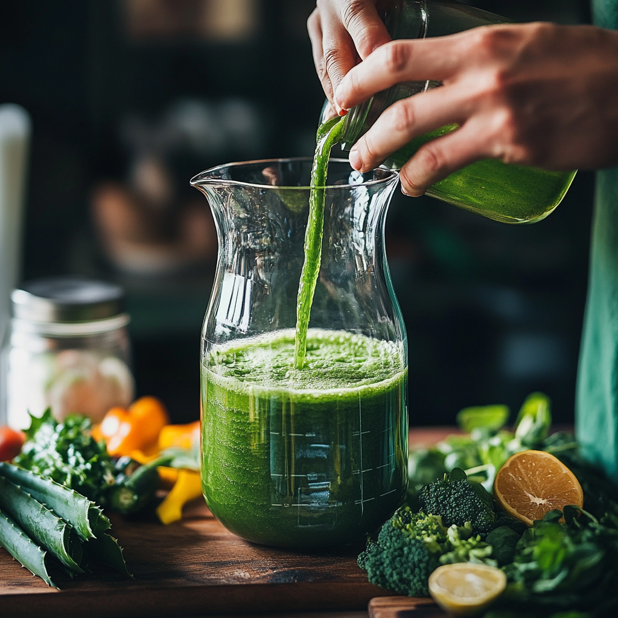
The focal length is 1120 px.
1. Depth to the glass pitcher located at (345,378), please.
636 mm
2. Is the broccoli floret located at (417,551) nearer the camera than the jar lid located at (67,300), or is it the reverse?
the broccoli floret
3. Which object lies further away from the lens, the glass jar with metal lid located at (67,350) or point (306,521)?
the glass jar with metal lid located at (67,350)
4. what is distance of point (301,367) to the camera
641 mm
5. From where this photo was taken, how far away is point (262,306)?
648 mm
